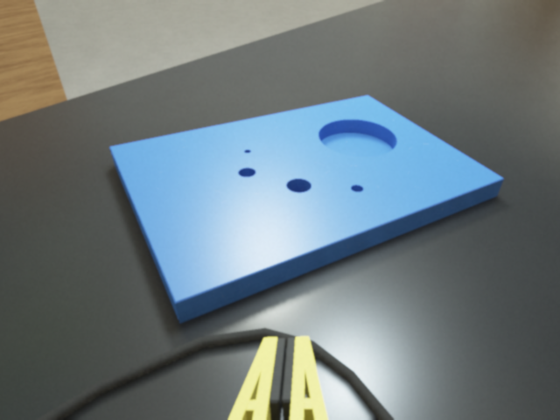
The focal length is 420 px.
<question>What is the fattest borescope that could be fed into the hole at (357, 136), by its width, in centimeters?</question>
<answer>5.4 cm</answer>
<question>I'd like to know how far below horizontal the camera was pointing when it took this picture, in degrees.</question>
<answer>38°</answer>
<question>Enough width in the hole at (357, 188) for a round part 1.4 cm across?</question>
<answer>nope</answer>
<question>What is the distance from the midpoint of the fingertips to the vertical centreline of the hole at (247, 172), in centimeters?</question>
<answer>13.4 cm</answer>
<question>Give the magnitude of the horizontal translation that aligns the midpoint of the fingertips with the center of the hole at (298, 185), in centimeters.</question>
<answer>11.9 cm</answer>
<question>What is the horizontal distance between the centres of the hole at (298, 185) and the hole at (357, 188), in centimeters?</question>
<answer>3.3 cm</answer>
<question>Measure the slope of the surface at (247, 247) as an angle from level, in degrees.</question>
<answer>0°</answer>
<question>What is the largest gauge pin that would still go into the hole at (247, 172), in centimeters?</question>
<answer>1.0 cm</answer>
